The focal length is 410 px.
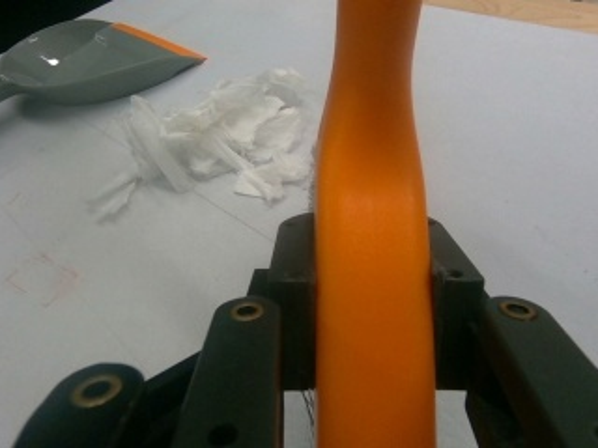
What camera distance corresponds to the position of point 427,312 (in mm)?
75

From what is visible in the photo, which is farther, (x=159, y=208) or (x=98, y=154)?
(x=98, y=154)

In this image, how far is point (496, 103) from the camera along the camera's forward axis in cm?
27.9

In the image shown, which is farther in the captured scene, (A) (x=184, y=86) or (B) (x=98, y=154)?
(A) (x=184, y=86)

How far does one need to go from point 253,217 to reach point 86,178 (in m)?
0.144

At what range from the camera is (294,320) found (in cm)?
7.7

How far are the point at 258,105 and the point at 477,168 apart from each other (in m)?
0.151

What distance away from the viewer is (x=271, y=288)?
0.251 feet

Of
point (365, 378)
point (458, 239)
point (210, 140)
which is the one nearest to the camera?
point (365, 378)

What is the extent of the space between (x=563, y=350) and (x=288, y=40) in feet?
1.288

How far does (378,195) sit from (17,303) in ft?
0.803

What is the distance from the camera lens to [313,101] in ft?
1.050

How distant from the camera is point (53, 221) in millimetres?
283

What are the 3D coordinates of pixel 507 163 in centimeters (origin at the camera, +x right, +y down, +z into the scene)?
(12.8, -3.7, 24.2)

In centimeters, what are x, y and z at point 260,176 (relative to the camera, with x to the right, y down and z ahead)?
(-2.5, -3.1, 27.0)

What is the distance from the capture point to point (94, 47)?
458 millimetres

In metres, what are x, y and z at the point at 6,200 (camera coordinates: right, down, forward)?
(-0.214, -0.017, 0.307)

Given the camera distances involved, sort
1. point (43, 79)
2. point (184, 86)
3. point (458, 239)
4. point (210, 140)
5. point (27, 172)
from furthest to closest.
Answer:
point (43, 79), point (184, 86), point (27, 172), point (210, 140), point (458, 239)

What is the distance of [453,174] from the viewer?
0.244 m

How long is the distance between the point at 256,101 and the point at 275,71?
0.027m

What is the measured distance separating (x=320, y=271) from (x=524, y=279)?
0.507 feet

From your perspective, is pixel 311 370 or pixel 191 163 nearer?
pixel 311 370

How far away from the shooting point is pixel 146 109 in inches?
10.32
